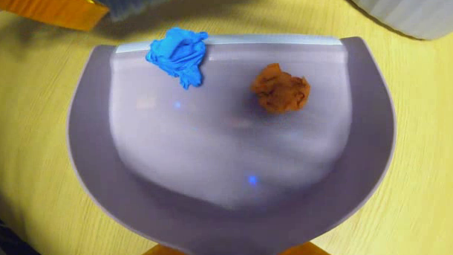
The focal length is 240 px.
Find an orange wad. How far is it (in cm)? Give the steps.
Position in the image: (281, 88)
Edge pixels: (255, 79), (304, 105)
Apparent size = sqrt((304 - 255)^2 + (105 - 79)^2) = 55 px
True size ≈ 4.0 cm
Depth = focal length * true size / apparent size = 240 * 4.0 / 55 = 17.5 cm
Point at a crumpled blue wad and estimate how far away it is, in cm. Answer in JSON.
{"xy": [180, 56], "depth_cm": 16.3}
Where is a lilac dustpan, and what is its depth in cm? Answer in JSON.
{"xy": [232, 169], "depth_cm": 16.1}
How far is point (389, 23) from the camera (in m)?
0.18
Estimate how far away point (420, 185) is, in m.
0.16
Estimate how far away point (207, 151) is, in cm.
16.5
